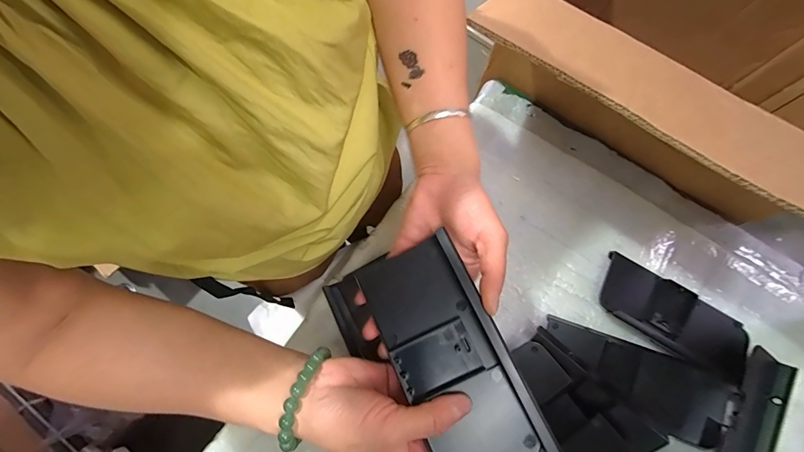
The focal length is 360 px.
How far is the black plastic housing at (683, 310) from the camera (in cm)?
43.1
